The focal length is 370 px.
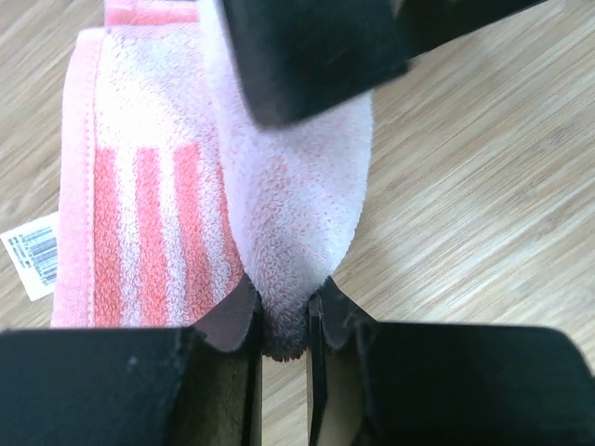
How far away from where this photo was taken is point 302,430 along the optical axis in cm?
16.5

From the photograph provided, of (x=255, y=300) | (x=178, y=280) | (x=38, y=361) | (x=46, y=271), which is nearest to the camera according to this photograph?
(x=38, y=361)

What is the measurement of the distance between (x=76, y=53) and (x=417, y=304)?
18.6 centimetres

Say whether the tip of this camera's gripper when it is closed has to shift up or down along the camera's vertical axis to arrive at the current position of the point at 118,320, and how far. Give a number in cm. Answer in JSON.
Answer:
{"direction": "down", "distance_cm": 1.9}

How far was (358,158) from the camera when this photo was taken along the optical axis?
0.380 ft

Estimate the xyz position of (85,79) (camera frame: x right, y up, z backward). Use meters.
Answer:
(-0.089, 0.061, -0.152)

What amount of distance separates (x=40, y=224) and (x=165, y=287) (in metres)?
0.079

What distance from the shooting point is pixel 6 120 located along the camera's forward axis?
0.170m

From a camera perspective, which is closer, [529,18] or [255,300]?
[255,300]

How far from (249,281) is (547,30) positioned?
0.512 ft

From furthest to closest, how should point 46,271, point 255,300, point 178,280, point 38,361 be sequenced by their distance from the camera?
point 46,271
point 178,280
point 255,300
point 38,361

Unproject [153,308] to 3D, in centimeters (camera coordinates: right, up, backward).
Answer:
(-5.7, -3.3, -14.5)

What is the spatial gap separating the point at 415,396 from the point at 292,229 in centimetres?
8.3

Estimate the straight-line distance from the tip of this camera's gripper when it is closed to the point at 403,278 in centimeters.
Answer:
5.0

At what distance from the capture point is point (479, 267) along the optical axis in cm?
15.5

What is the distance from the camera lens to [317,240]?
11.3 cm

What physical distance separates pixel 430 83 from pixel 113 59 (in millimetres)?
134

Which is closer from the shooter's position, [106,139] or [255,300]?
[255,300]

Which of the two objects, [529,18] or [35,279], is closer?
[529,18]

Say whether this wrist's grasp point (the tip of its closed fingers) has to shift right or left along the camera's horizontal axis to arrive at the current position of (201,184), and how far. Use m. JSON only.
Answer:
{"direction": "left", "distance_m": 0.035}

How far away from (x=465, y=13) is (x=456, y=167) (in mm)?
60

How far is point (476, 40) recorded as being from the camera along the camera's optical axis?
15.1 centimetres

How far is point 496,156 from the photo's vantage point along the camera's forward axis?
0.499ft

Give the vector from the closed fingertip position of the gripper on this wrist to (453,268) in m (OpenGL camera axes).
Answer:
(0.070, 0.000, -0.006)

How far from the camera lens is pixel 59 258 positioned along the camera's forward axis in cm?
14.7

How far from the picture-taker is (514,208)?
0.500 ft

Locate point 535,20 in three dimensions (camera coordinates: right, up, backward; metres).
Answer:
(0.097, 0.084, -0.148)
